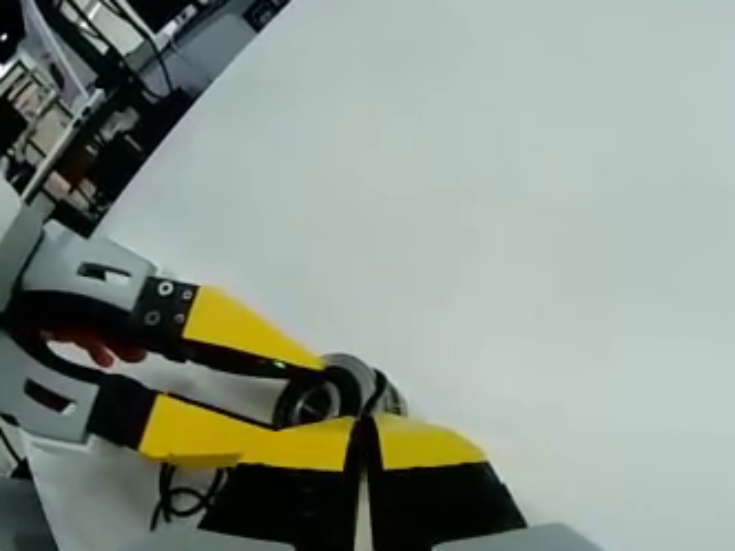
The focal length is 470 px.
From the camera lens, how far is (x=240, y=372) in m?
0.15

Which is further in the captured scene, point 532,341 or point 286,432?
point 532,341

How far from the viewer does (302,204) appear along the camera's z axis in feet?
0.86

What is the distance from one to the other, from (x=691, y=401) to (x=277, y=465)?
0.323 ft

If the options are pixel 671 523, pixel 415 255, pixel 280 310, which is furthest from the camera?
pixel 280 310

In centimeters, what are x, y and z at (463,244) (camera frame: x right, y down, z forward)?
(3.6, -1.1, 17.4)

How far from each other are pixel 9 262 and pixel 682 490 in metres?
0.22

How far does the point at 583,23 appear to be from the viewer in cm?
20.6

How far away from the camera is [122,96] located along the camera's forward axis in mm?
679

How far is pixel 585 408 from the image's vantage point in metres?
0.11

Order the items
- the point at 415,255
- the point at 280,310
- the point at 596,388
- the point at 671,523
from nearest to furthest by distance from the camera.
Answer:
the point at 671,523, the point at 596,388, the point at 415,255, the point at 280,310

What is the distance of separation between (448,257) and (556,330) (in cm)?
5.6

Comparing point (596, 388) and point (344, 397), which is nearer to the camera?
point (596, 388)

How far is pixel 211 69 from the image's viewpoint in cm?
215.8

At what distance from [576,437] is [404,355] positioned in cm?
6.8

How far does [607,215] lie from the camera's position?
0.14 metres

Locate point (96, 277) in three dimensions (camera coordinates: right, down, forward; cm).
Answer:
(-10.4, 0.4, 16.0)

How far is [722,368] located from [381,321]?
0.12m

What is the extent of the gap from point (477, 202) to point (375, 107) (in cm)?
13.0

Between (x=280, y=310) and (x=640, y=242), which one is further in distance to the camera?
(x=280, y=310)

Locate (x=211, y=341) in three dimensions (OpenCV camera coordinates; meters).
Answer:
(-0.049, 0.022, 0.144)

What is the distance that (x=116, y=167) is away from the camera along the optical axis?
10.234ft

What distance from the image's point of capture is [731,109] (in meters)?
0.12
